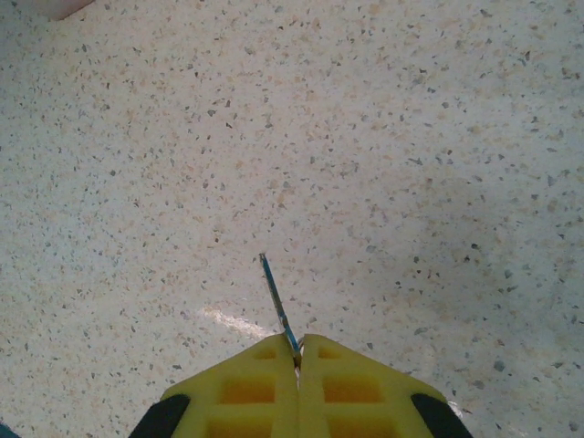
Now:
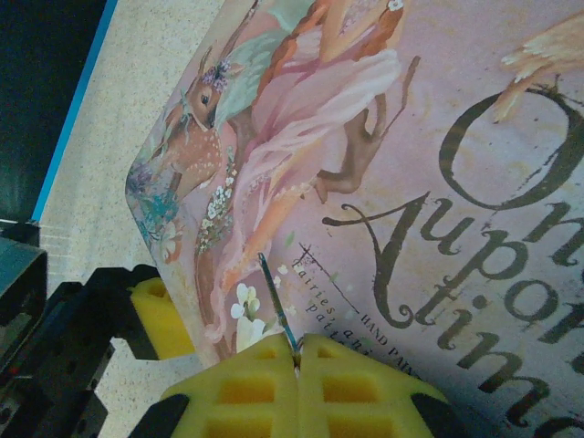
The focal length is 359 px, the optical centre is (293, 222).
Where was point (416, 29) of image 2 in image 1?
out of view
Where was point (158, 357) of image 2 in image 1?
out of view
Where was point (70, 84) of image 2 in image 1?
out of view
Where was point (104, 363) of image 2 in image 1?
out of view
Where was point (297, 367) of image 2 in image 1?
on the gripper
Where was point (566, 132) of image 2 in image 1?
out of view
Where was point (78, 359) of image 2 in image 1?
out of view
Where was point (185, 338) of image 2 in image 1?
out of view
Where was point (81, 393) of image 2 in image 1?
out of view
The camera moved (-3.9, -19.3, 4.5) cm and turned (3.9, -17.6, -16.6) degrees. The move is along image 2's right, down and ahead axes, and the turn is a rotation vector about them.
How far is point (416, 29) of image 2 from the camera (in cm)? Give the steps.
Match in image 1: out of view, so can't triangulate
Estimated depth ≈ 9.1 cm
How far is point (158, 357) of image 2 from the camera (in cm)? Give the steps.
Match in image 1: out of view, so can't triangulate
Estimated depth ≈ 22.1 cm
